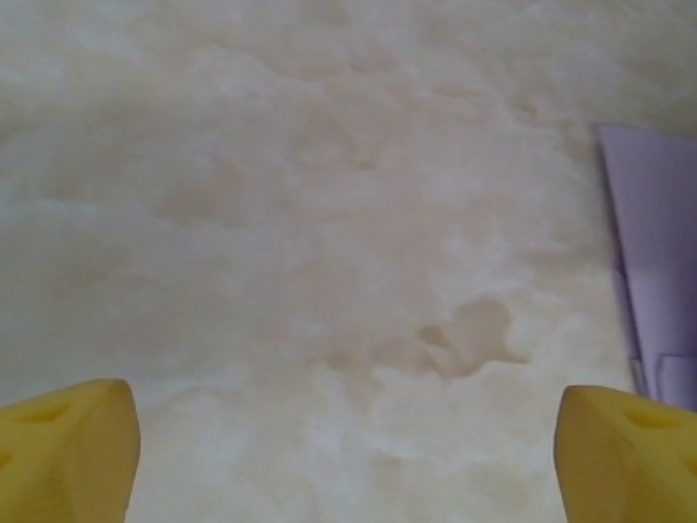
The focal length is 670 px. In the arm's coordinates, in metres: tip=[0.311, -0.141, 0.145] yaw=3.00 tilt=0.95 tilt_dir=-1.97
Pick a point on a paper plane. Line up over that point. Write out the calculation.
Paper plane: at (672, 253)
Where the gripper would land: (205, 457)
Gap right in the picture ≈ 0.197 m
Gap up in the picture ≈ 0.087 m
Picture right, in the arm's axes = (cos(yaw), sin(yaw)) = (cos(3.00), sin(3.00)) = (-0.990, 0.141)
Picture up, in the arm's axes = (-sin(yaw), cos(yaw)) = (-0.141, -0.990)
Move = gap right * picture right + gap up * picture up = 0.197 * (-0.990, 0.141) + 0.087 * (-0.141, -0.990) = (-0.207, -0.058) m
New position = tip + move = (0.311, -0.141) + (-0.207, -0.058) = (0.104, -0.199) m
Distance to move = sqrt((-0.207)^2 + (-0.058)^2) = 0.215 m
Lined up to begin with (within 0.02 m)? 0.215 >= 0.02, so no
